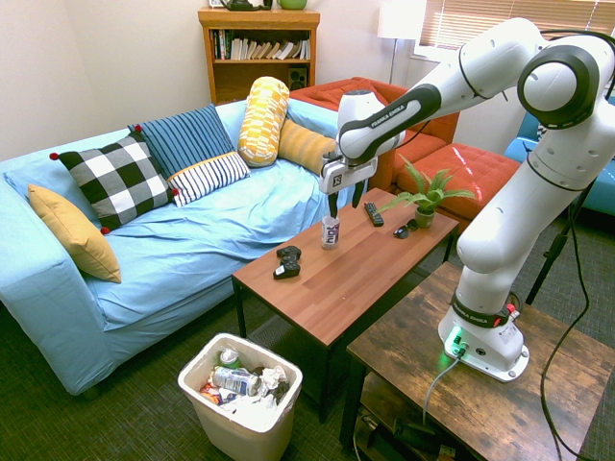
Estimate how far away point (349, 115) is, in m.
0.924
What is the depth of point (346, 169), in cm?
101.5
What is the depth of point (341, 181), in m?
1.024
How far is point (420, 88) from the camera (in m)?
0.722
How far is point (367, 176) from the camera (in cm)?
109.2
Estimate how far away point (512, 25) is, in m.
0.622
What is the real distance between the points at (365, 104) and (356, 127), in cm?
11.3
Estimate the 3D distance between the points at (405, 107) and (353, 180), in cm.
33.1
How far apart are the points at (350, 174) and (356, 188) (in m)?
0.090
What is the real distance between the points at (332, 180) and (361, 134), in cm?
19.6
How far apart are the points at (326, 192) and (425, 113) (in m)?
0.348
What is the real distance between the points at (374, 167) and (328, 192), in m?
0.180
